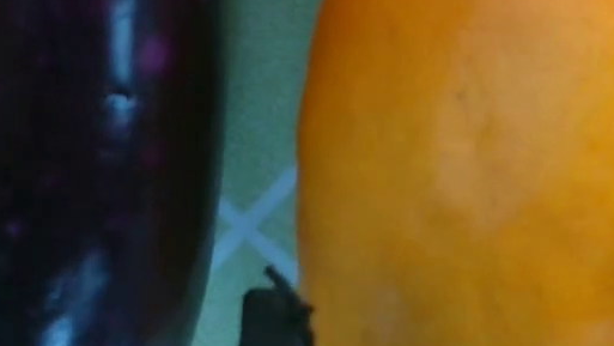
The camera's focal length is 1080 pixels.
[request] Determine whether the spot at pixel column 205, row 121 or the spot at pixel column 532, row 4 is closer to the camera.
[reply] The spot at pixel column 532, row 4.
[request] depth of the spot at pixel column 72, row 16
I need it in cm.
[reply] 13.5 cm.
[request] Compute the depth of the spot at pixel column 581, row 196 in camera coordinates. I need it in cm.
[reply] 10.5 cm.
[request] Which is at less depth: the spot at pixel column 120, row 284 or the spot at pixel column 286, row 122?
[reply] The spot at pixel column 120, row 284.
[request] Measure the straight-line distance from the spot at pixel column 532, row 4 to the spot at pixel column 61, row 214. I need it in cm.
[reply] 6.7 cm.
[request] What distance is the spot at pixel column 61, row 214 from the camera at, in cm?
[reply] 14.1 cm.
[request] Give an estimate of the distance between the spot at pixel column 286, row 122 and the spot at pixel column 581, row 196. I need it in cm.
[reply] 7.1 cm.
